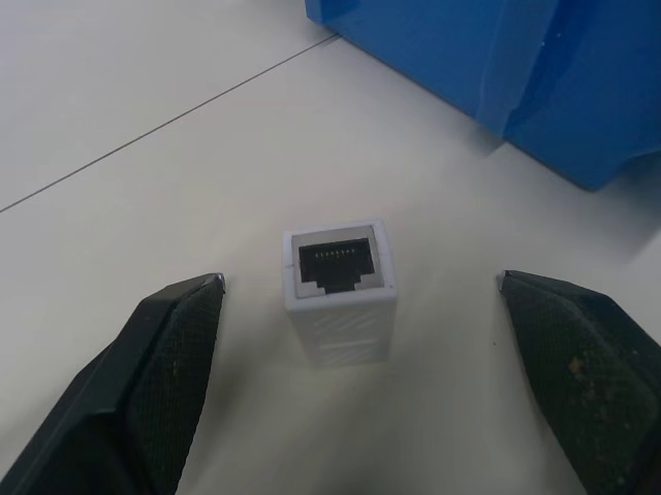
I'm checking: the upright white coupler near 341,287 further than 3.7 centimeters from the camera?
yes
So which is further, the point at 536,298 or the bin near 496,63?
The bin near 496,63.
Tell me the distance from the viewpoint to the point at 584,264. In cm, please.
Maybe 10.5 centimeters.
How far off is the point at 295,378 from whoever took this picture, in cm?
I'd estimate 9.2 centimeters.
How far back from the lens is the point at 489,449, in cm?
It's roughly 8.3 centimeters from the lens.
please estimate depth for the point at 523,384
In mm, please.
It's roughly 90 millimeters from the lens.
